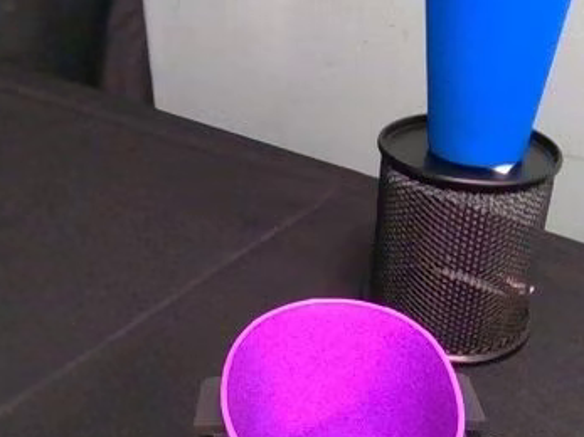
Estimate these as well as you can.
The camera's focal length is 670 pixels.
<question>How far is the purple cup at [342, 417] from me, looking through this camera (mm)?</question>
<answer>175 mm</answer>
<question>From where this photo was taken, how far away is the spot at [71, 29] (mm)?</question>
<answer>943 mm</answer>
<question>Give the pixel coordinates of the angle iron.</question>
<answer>Angle iron not found</answer>
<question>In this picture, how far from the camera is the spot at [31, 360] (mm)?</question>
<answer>319 mm</answer>
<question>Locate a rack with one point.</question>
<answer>No rack visible</answer>
